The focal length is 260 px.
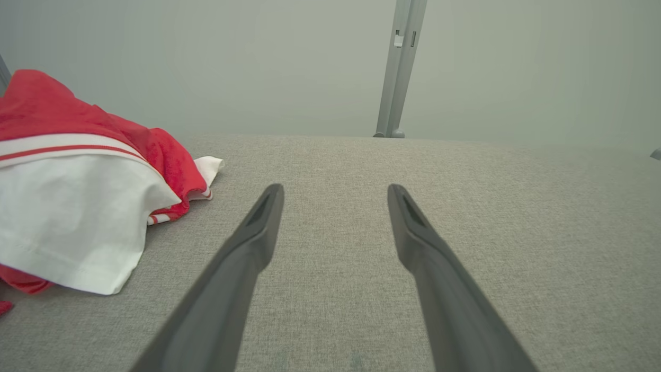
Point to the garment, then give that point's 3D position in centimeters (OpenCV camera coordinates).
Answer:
(69, 207), at (-17.8, 1.5, 16.7)

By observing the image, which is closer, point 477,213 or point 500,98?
point 477,213

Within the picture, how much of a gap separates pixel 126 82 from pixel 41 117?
513 millimetres

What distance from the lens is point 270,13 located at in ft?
1.70

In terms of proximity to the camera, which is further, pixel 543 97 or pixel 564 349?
pixel 543 97

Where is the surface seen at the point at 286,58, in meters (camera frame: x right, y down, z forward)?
(-0.101, -0.292, 0.580)

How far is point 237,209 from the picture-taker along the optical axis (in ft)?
0.85

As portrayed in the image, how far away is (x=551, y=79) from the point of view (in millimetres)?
680

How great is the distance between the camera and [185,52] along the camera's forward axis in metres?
0.54

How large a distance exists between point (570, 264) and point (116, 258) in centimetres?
38.4

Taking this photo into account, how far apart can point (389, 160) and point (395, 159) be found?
10 mm

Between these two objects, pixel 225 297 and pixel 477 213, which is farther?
pixel 477 213

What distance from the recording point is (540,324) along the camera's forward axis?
0.19 m

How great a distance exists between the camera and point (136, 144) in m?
0.23

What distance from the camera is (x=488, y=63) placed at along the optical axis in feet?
2.11

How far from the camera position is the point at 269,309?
18.5 cm

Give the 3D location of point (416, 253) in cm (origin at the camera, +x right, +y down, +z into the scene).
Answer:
(2.7, 2.1, 8.3)

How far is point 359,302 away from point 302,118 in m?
0.56
